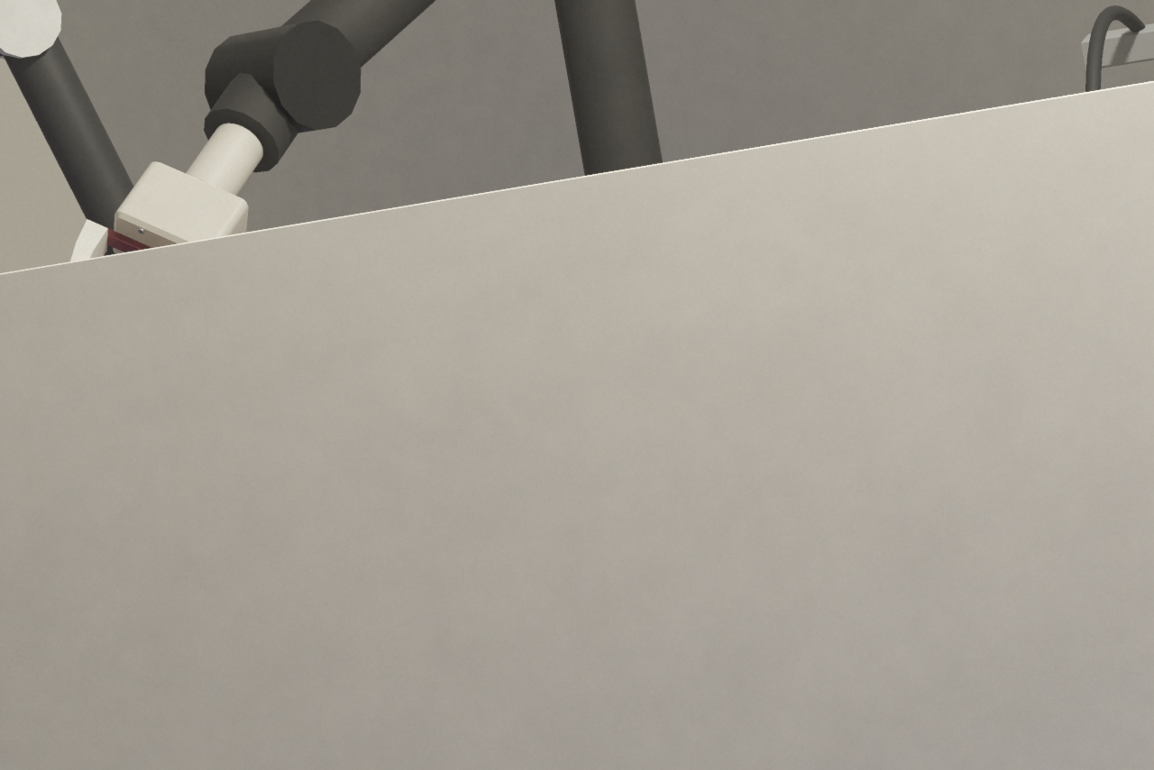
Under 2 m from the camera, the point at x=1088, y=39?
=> No.
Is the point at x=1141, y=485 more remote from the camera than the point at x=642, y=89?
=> No.
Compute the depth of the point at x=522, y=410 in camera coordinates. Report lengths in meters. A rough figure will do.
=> 2.2
